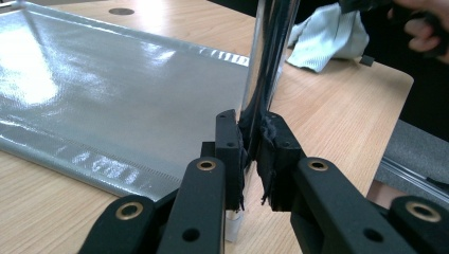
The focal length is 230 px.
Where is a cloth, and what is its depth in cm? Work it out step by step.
Position in the image: (330, 36)
Opposite edges: (293, 50), (361, 23)
Size in pixels = √((361 - 293)² + (50 - 23)²) = 73 px
Actual size ≈ 11.2 cm
Distance = focal length × actual size / size in pixels = 230 × 11.2 / 73 = 35.3 cm
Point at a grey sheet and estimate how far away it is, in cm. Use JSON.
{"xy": [115, 92], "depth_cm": 25.7}
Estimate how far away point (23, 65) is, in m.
0.274
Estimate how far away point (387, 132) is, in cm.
26.3
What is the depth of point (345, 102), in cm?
30.5
